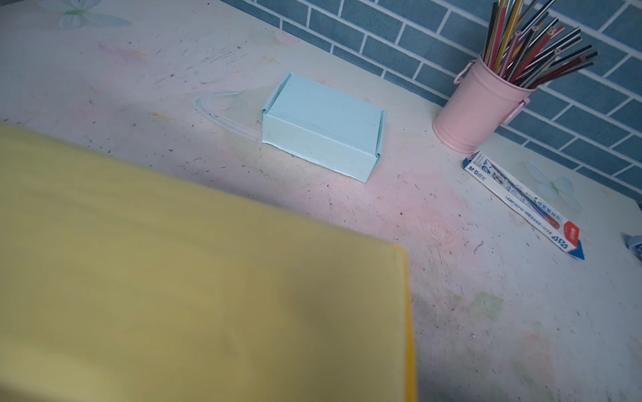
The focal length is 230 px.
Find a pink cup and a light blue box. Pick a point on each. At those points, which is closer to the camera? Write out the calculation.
Pink cup: at (485, 102), depth ≈ 34.1 cm
Light blue box: at (322, 124), depth ≈ 28.8 cm
Comparison: 28.8 < 34.1
Closer: light blue box
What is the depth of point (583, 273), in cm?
33.0
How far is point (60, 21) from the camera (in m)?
0.33
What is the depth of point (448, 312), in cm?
24.6
